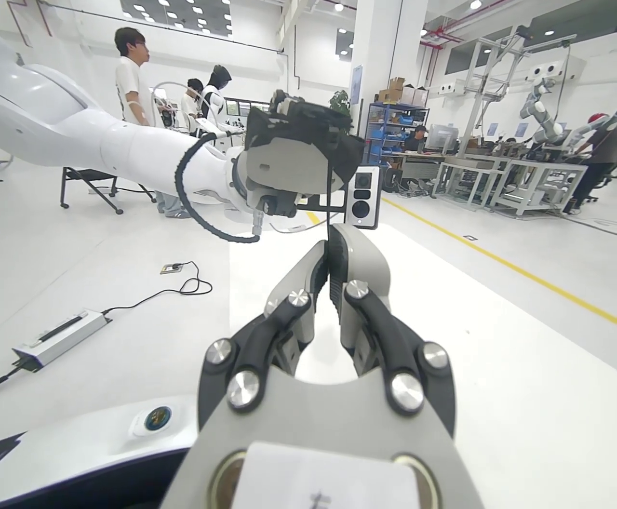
The camera's distance to the spot at pixel (558,479) comes out to 22.8 centimetres.
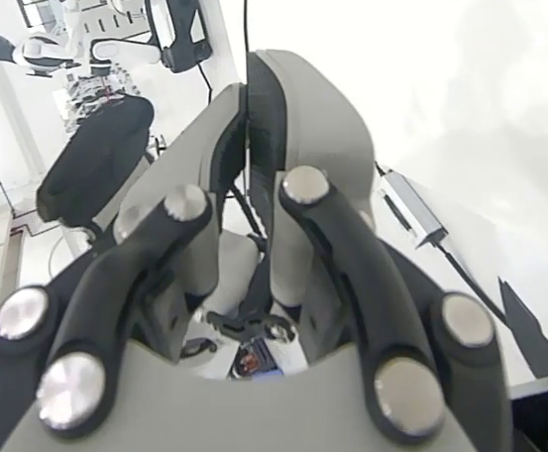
The camera's distance to the spot at pixel (156,242) comes out to 8.4 centimetres.
